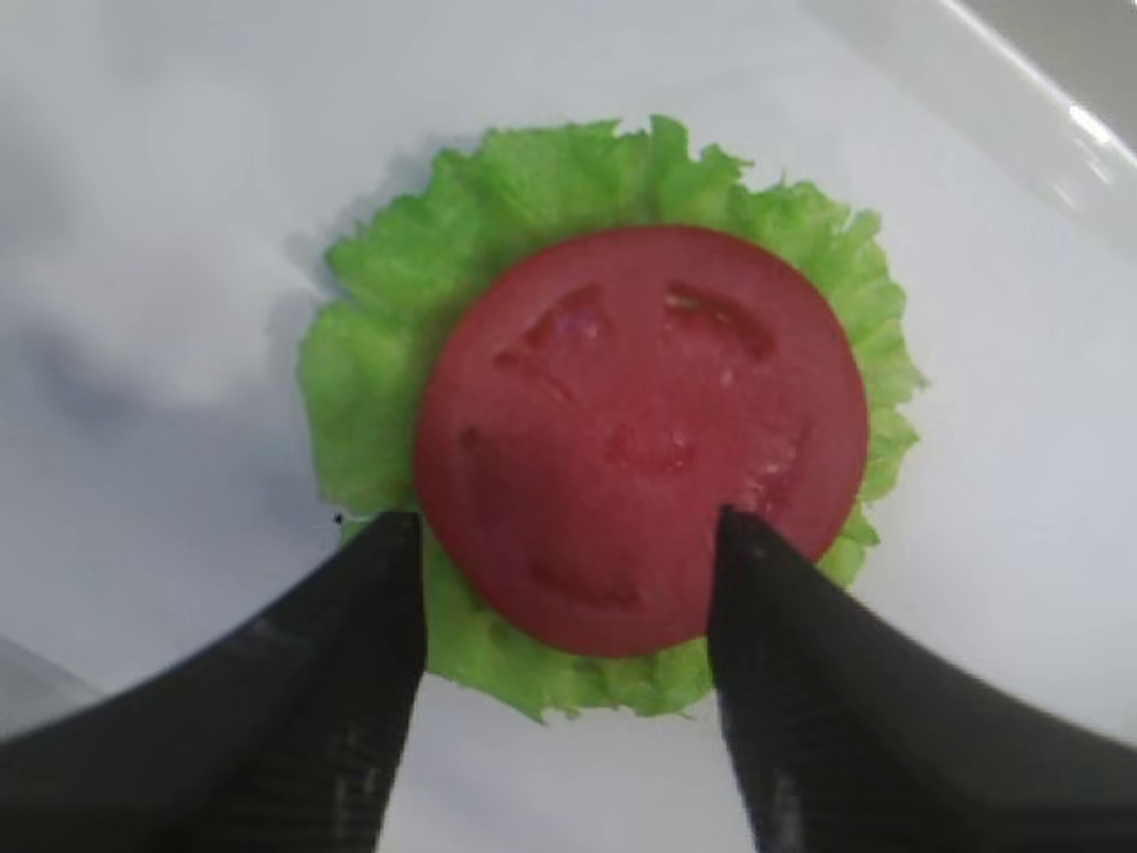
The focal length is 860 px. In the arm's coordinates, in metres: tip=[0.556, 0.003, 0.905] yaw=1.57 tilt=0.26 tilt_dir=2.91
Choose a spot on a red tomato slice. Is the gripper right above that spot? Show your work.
Red tomato slice: at (645, 377)
Where the gripper would land: (556, 510)
Error right in the picture ~ 0.016 m
Error up in the picture ~ 0.025 m
Picture right, in the arm's axes = (cos(yaw), sin(yaw)) = (cos(1.57), sin(1.57)) = (0.001, 1.000)
Picture up, in the arm's axes = (-sin(yaw), cos(yaw)) = (-1.000, 0.001)
Move = error right * picture right + error up * picture up = 0.016 * (0.001, 1.000) + 0.025 * (-1.000, 0.001) = (-0.025, 0.016) m
Goal = tip + move = (0.556, 0.003) + (-0.025, 0.016) = (0.531, 0.019) m
Length of the move = sqrt((-0.025)**2 + 0.016**2) = 0.030 m
Lined up (within 0.02 m)? 0.030 >= 0.02, so no
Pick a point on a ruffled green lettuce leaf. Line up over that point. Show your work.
Ruffled green lettuce leaf: at (530, 191)
Where the gripper would land: (556, 510)
Error right in the picture ~ -0.005 m
Error up in the picture ~ 0.059 m
Picture right, in the arm's axes = (cos(yaw), sin(yaw)) = (cos(1.57), sin(1.57)) = (0.001, 1.000)
Picture up, in the arm's axes = (-sin(yaw), cos(yaw)) = (-1.000, 0.001)
Move = error right * picture right + error up * picture up = -0.005 * (0.001, 1.000) + 0.059 * (-1.000, 0.001) = (-0.059, -0.005) m
Goal = tip + move = (0.556, 0.003) + (-0.059, -0.005) = (0.497, -0.002) m
Length of the move = sqrt((-0.059)**2 + (-0.005)**2) = 0.059 m
Lined up already (within 0.02 m)? 0.059 >= 0.02, so no
